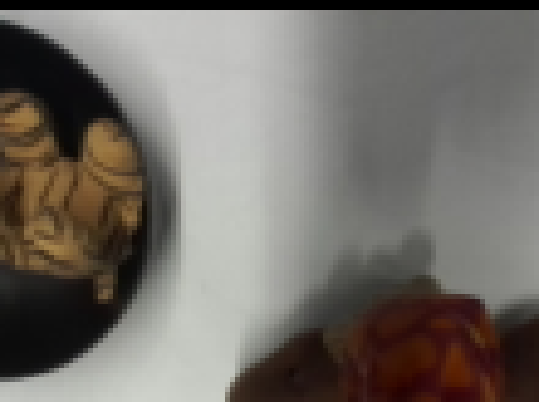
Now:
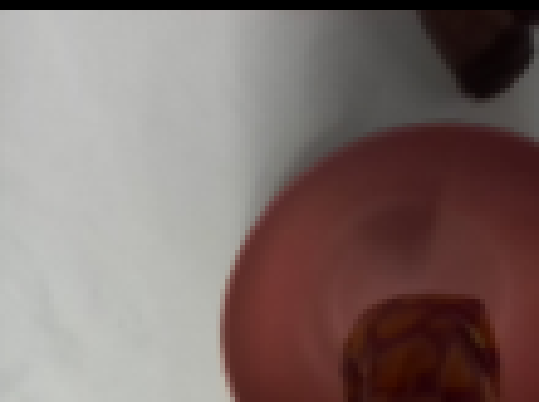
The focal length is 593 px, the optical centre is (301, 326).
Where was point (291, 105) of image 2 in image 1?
out of view
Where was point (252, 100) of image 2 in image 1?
out of view
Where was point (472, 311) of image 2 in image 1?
on the gripper
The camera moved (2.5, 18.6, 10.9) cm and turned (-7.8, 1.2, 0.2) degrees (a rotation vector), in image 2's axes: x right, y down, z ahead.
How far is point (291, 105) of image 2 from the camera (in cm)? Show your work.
Same point in image 1: out of view, so can't triangulate
Depth by eye ≈ 27.4 cm
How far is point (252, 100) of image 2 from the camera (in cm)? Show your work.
Same point in image 1: out of view, so can't triangulate
Depth by eye ≈ 27.4 cm
